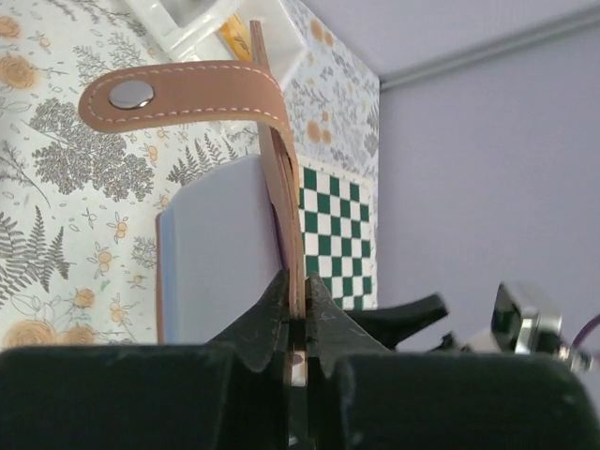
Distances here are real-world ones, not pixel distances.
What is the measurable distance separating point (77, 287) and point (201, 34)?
30.0 cm

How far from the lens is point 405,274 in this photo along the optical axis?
0.86 meters

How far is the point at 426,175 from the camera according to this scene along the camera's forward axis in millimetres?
873

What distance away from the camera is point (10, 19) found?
359 millimetres

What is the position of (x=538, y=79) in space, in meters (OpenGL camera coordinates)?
(0.460, 0.280, -0.767)

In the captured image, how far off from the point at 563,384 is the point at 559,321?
0.782 ft

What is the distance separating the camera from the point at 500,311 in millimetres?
263

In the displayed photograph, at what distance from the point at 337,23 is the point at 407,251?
48.5cm

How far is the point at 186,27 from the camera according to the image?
44.5 cm

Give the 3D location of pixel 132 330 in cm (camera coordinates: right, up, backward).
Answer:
(-17.5, -11.1, -42.1)

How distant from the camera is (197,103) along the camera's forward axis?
10.3 centimetres

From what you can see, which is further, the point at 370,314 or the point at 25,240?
the point at 25,240

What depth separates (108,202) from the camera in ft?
1.36

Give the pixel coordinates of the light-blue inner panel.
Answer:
[214, 253]

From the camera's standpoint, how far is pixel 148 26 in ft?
1.45

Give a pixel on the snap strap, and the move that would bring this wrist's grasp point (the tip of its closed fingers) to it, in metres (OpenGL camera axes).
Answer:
(186, 93), offset (-0.028, 0.054, 0.046)

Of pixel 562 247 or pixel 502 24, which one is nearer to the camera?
pixel 562 247

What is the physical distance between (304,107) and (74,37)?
1.251 feet

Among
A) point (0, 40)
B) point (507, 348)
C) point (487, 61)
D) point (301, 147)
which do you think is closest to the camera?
point (507, 348)
